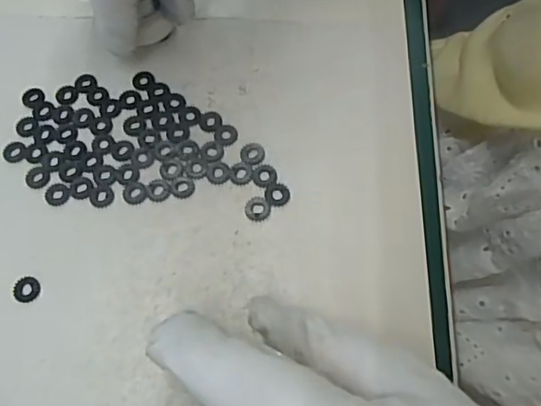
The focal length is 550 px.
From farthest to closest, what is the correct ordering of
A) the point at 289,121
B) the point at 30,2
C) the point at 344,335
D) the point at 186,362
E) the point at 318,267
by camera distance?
1. the point at 30,2
2. the point at 289,121
3. the point at 318,267
4. the point at 344,335
5. the point at 186,362

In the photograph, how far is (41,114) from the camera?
256 millimetres

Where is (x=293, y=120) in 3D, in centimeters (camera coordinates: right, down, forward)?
(1.0, -3.8, 25.3)

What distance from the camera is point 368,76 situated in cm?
26.0

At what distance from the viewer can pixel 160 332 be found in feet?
0.63

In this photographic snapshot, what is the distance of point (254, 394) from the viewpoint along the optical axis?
16.6 cm

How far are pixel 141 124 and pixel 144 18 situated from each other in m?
0.05

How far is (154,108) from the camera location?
258 millimetres

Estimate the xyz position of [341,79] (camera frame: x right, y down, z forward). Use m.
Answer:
(0.033, -0.058, 0.262)

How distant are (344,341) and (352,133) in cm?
9.5

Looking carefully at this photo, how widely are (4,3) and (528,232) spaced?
0.983ft

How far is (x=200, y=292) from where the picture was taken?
22.4 centimetres

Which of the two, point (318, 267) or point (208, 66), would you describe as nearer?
point (318, 267)

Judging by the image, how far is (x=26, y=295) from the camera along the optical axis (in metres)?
0.22

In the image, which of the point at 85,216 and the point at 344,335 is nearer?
the point at 344,335

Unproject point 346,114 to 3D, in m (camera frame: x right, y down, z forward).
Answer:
(0.034, -0.040, 0.252)

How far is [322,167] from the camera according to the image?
24.1 centimetres

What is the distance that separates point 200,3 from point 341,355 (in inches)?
7.56

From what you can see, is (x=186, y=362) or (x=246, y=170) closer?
(x=186, y=362)

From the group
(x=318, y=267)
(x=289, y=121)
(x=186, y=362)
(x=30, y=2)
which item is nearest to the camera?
(x=186, y=362)

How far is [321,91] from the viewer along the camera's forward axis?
0.850 feet

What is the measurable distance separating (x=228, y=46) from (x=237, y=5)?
0.03 meters

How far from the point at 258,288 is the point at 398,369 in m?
0.06
